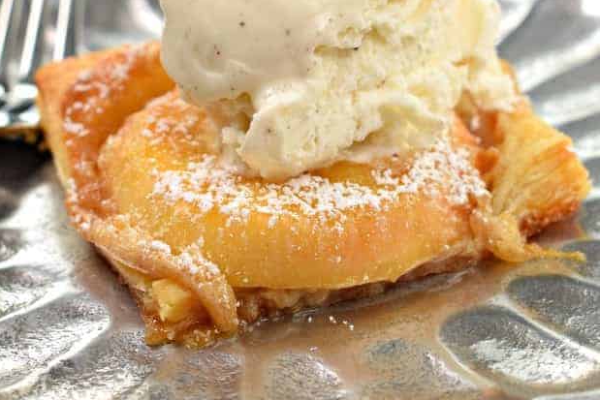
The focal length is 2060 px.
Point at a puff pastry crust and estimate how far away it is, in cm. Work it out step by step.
Location: (288, 226)
Edge pixels: (65, 186), (571, 214)
Span in the image = √((571 − 65)² + (214 − 186)²) = 507 px
Real span ≈ 8.6 cm
Distance = focal length × real span / span in the image = 2060 × 8.6 / 507 = 34.9 cm
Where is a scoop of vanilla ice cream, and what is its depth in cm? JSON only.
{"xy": [321, 25], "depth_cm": 34.4}
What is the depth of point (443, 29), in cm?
36.5
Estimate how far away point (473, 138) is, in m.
0.376
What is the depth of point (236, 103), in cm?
35.6
